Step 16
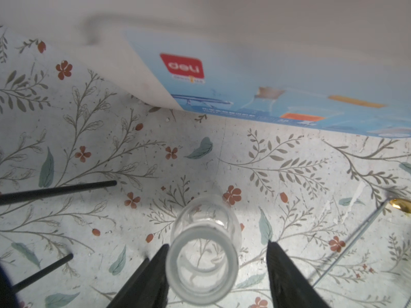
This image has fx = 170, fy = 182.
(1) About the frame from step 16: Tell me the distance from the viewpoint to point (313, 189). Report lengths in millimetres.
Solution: 153 millimeters
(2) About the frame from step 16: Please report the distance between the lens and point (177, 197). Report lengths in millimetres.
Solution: 163 millimeters
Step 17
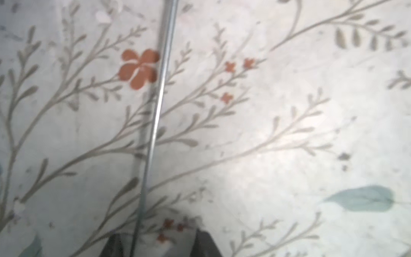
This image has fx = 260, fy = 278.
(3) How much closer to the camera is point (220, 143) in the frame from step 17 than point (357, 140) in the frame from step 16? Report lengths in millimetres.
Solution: 57 millimeters
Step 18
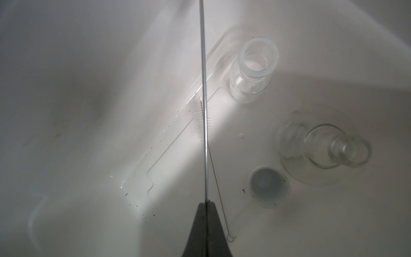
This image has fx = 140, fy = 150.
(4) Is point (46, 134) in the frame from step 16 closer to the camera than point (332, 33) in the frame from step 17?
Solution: no
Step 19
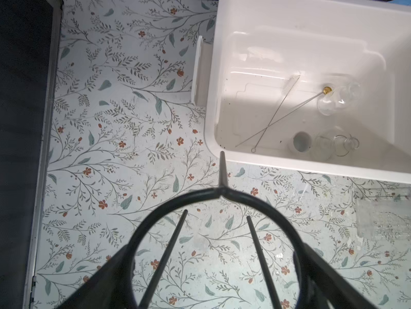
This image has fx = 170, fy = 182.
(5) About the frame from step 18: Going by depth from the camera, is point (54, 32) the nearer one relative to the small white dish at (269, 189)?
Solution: yes
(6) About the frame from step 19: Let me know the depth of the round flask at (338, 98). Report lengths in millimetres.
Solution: 357 millimeters
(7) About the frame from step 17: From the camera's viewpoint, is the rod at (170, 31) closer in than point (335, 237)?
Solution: yes
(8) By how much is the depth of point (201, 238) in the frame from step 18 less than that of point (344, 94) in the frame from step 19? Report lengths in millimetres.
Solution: 267 millimeters
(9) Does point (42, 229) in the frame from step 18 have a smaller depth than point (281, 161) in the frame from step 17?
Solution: no
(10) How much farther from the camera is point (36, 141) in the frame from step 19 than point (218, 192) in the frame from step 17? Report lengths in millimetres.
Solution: 333 millimeters
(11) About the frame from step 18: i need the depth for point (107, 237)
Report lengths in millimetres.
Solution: 175 millimeters
